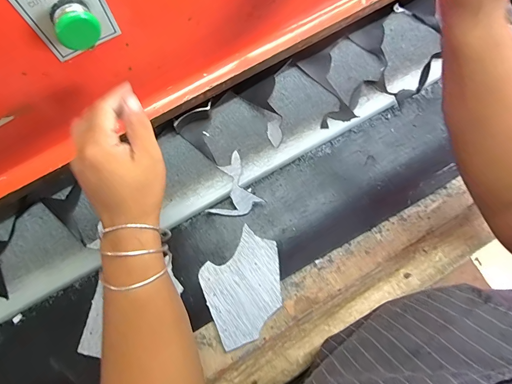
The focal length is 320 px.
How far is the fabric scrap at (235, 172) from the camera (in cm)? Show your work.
Edges: (218, 166), (244, 215)
Actual span: about 8.1 cm
Span in the image = sqrt((244 - 218)^2 + (215 - 166)^2) = 55 px
Distance from the camera = focal length * actual span / span in the image = 320 * 8.1 / 55 = 47.1 cm
